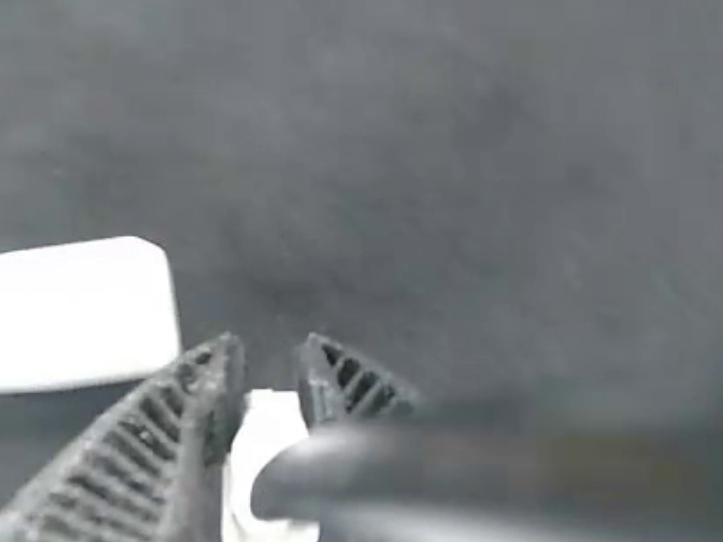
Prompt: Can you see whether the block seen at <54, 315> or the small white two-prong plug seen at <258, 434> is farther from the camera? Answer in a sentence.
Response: The farther one is the block.

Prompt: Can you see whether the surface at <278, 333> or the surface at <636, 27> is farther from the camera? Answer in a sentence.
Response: The farther one is the surface at <636, 27>.

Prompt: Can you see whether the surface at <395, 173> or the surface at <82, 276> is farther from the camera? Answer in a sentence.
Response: The farther one is the surface at <395, 173>.

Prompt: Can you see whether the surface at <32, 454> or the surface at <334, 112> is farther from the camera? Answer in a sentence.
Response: The farther one is the surface at <334, 112>.

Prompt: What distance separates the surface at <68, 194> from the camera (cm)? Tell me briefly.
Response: Depth: 20.9 centimetres.

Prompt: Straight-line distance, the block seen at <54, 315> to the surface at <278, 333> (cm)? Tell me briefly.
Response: Approximately 5.5 centimetres.

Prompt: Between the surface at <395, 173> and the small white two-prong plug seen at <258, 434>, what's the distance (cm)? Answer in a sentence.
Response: I get 12.3 centimetres.

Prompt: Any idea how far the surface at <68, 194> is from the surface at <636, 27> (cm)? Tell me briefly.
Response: Around 17.5 centimetres, point to point.

